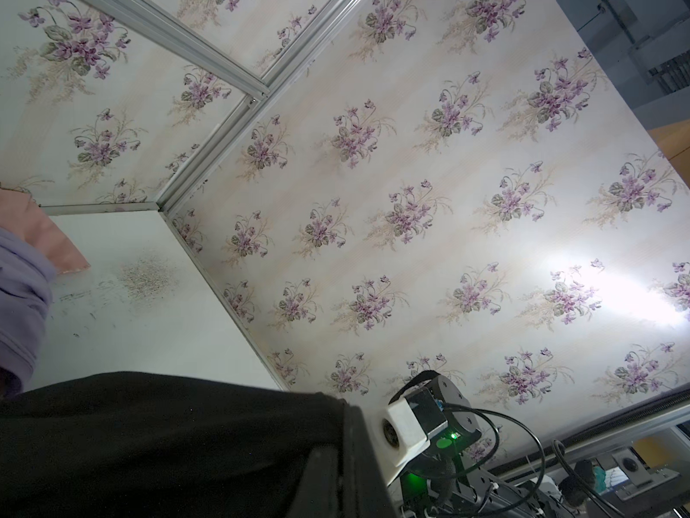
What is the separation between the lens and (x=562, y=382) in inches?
26.36

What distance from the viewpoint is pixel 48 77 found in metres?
0.400

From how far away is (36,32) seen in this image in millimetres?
355

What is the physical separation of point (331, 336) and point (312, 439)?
2.344ft

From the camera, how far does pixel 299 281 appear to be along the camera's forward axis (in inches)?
30.66

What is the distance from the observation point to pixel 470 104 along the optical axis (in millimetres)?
612

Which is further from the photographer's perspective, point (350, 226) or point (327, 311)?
point (327, 311)

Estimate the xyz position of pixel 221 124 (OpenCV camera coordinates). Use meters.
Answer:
(-0.299, -0.305, 0.698)

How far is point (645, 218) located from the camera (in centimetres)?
58.0

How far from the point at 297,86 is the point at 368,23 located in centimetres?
19.7

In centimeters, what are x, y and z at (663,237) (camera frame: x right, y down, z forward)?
(63.0, -4.1, 57.8)

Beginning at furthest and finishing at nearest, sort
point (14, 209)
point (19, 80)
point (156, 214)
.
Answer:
point (156, 214), point (14, 209), point (19, 80)

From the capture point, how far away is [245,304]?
826 mm

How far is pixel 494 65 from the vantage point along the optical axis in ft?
1.931

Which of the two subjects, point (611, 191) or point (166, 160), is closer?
point (611, 191)

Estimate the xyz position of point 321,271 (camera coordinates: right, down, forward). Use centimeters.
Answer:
(-6.1, 2.9, 75.9)

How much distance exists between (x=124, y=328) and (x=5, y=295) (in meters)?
0.180

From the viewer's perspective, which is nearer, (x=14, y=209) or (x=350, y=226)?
(x=14, y=209)

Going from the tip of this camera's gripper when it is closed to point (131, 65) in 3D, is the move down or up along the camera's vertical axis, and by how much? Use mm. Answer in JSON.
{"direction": "up", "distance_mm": 340}

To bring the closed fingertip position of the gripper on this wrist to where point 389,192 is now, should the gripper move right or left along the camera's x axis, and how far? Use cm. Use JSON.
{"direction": "right", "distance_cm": 10.6}

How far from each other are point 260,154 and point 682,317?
38.26 inches

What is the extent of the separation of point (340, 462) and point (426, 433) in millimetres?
171

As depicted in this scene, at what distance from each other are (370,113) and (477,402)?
701 mm

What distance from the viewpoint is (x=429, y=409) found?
22.9cm

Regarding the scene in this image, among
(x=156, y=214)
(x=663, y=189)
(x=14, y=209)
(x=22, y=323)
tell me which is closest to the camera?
(x=22, y=323)

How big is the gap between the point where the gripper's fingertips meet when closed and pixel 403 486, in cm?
31.6

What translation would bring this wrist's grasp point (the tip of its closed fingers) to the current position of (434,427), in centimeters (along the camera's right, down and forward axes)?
(6.9, 6.9, 12.6)
